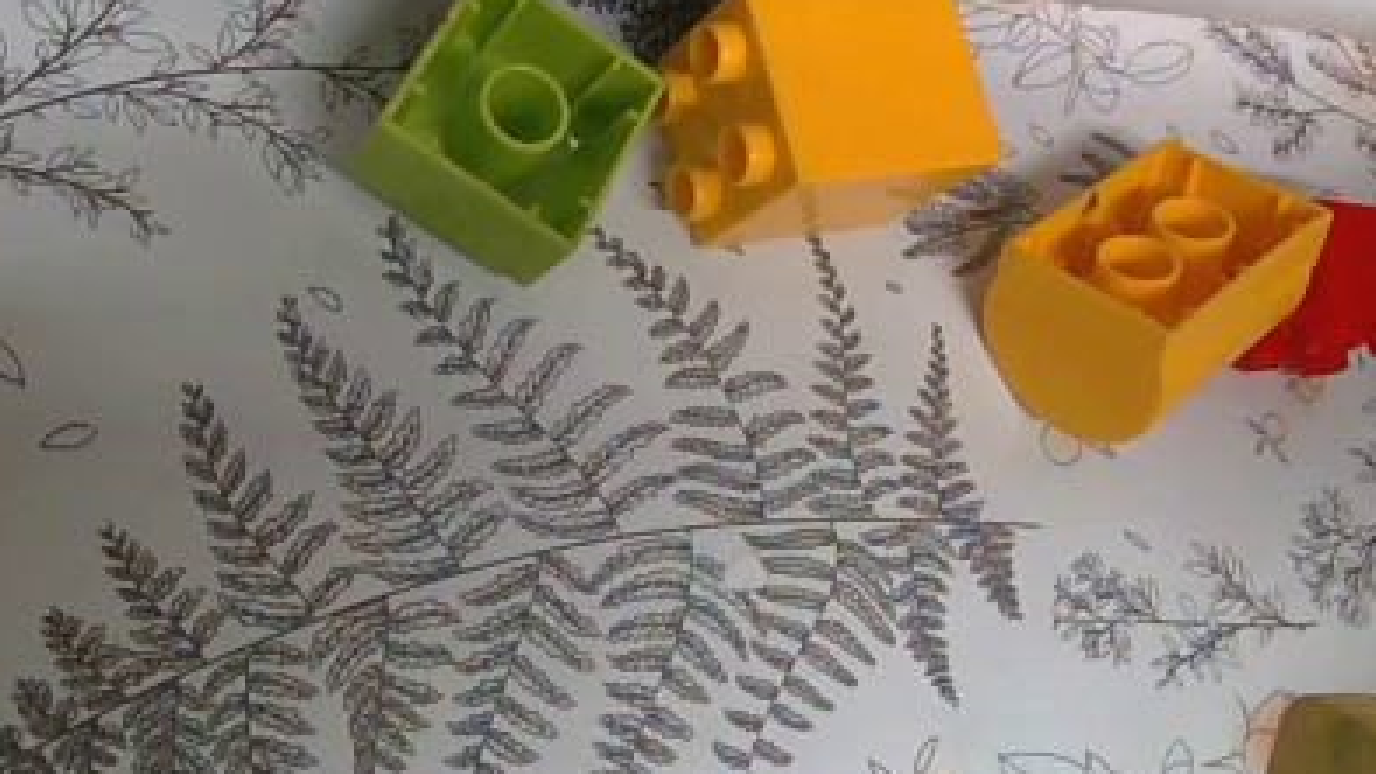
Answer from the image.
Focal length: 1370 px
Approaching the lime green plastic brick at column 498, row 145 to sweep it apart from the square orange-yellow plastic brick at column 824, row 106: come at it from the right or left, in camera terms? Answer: right
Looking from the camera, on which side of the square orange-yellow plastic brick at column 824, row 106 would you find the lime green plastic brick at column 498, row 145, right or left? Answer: left
